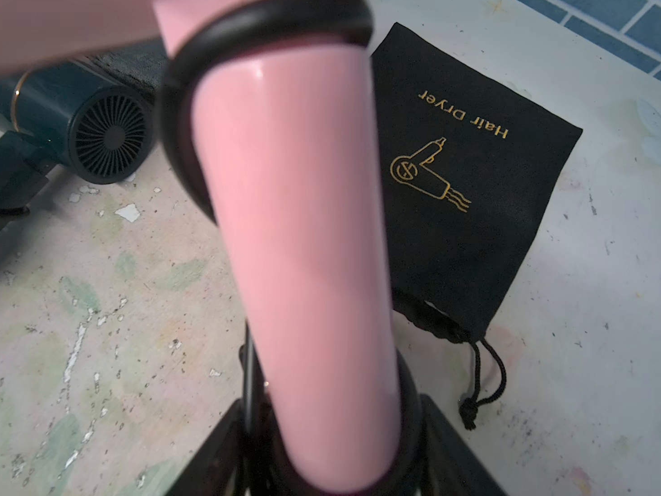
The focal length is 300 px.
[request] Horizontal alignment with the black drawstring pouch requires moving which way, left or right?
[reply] right
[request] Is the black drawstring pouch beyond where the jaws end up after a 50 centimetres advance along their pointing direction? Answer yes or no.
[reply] no
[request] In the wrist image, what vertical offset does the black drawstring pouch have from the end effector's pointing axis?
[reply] 2.8 centimetres up
